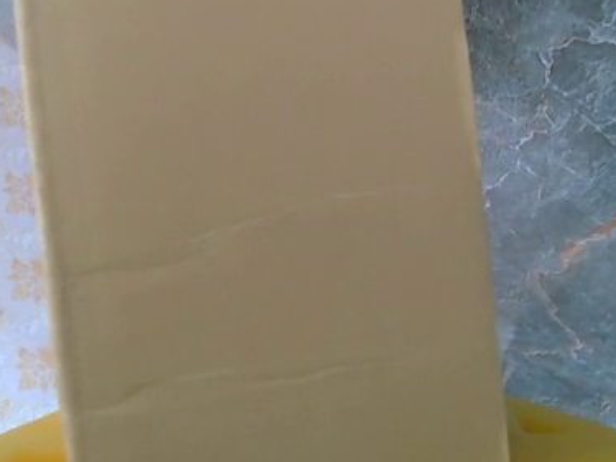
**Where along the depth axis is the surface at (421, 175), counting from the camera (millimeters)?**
59

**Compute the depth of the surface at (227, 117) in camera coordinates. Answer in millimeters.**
59

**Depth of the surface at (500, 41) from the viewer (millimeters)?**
138

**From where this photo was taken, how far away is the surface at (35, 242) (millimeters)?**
711

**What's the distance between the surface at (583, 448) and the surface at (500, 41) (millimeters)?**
94

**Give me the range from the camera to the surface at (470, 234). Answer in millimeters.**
60

